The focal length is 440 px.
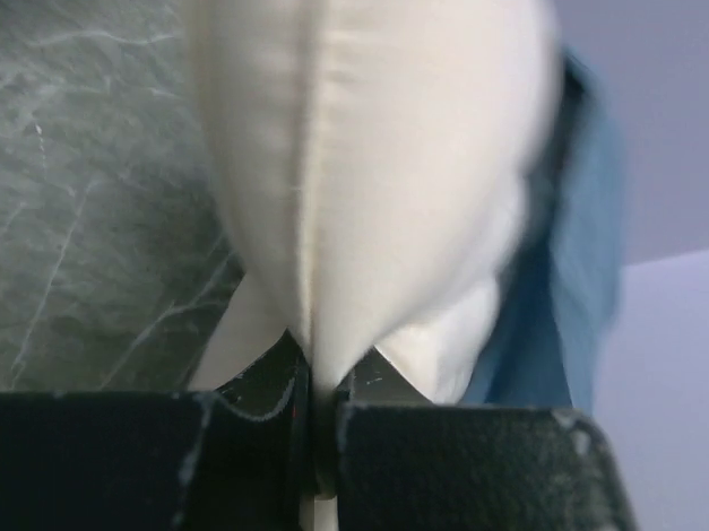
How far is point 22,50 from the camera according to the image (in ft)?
0.676

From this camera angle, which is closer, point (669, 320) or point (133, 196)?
point (133, 196)

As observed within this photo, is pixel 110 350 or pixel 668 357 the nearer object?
pixel 110 350

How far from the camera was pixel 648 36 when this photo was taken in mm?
542

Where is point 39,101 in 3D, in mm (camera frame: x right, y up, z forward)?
(-149, 78, 207)

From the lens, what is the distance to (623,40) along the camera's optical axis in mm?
550

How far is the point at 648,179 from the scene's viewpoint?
2.360 ft

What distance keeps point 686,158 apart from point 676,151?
0.025 metres

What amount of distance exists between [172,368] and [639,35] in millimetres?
643

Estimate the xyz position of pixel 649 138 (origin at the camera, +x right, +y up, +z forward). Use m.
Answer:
(0.443, 0.191, 0.658)

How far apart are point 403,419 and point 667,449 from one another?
0.889 metres

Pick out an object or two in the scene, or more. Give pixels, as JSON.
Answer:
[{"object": "pillowcase", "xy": [572, 273]}]

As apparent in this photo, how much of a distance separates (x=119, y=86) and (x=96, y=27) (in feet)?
0.109

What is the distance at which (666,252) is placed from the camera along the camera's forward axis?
2.812ft

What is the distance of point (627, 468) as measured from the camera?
28.58 inches

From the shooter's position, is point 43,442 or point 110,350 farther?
point 110,350

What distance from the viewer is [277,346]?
0.107 meters

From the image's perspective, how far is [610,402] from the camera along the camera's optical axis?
2.602 feet
